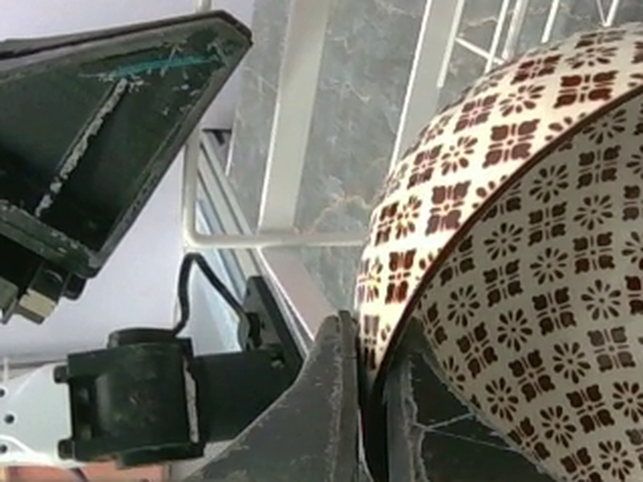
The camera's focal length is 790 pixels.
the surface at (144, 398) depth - 50.0 centimeters.
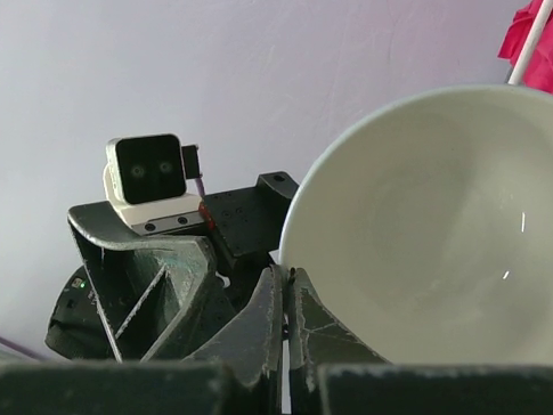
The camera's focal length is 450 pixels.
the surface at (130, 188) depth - 27.1 centimeters.
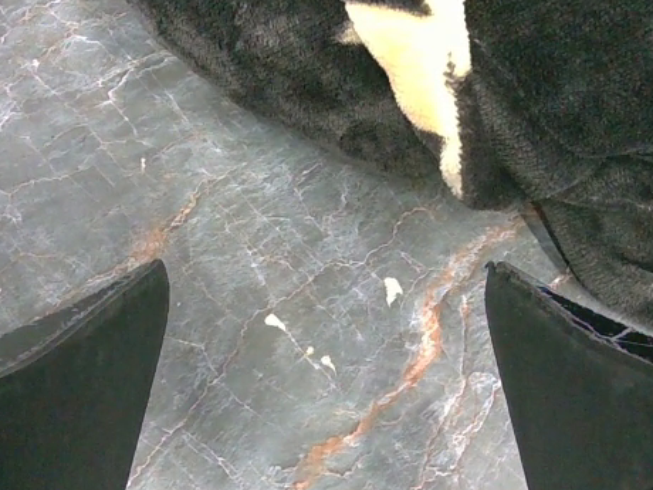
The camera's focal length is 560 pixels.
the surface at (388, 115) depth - 16.1 centimeters.
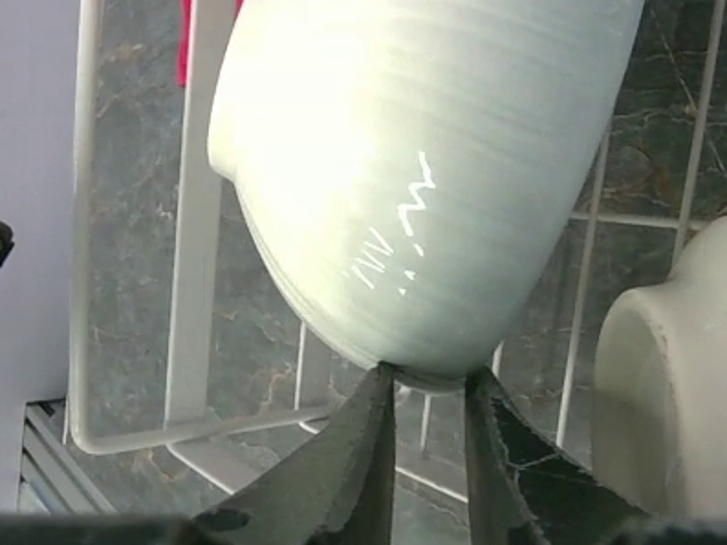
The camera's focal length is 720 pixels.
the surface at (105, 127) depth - 54.6 centimeters.
